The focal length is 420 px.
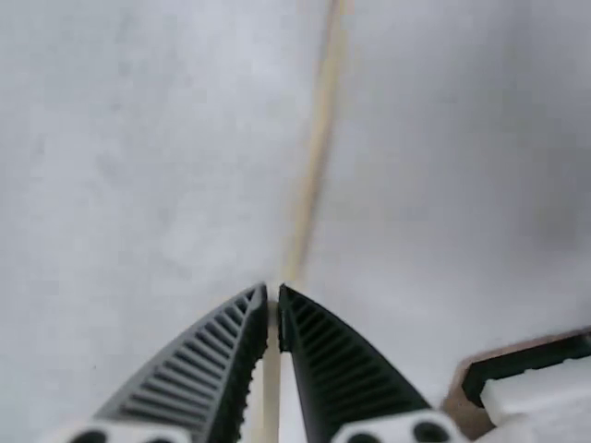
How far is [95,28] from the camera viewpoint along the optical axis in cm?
12.9

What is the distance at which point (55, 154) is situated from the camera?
0.15 m

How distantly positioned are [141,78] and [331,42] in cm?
6.1

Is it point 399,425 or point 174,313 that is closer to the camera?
point 399,425

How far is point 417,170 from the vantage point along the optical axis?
0.14m

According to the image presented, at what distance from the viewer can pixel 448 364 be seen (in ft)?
0.59

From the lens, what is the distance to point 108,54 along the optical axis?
132 millimetres

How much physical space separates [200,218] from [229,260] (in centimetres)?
2.0

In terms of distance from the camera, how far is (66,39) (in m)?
0.13

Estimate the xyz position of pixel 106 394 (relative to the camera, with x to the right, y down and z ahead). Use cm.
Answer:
(-8.9, 8.0, 19.5)

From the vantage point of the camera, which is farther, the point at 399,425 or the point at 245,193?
the point at 245,193

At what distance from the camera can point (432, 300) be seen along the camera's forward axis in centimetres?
16.6

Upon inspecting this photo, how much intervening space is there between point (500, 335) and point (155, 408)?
0.14m

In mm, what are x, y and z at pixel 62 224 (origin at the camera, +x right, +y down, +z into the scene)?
(-88, 1, 158)

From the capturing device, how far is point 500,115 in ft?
0.45

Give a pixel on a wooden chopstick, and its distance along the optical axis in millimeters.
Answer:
[315,157], 144 millimeters

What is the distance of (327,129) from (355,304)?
2.81 inches

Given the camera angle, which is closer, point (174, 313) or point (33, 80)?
point (33, 80)
